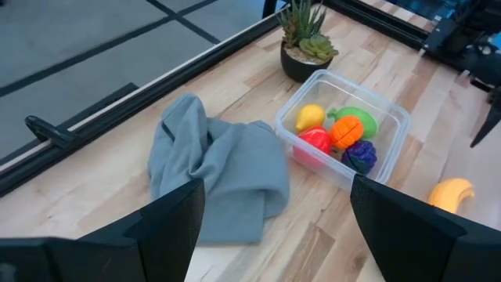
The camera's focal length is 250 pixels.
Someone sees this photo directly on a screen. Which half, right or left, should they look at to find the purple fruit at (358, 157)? right
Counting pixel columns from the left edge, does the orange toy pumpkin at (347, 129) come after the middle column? yes
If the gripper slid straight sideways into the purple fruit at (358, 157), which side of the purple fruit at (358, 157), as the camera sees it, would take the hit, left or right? left
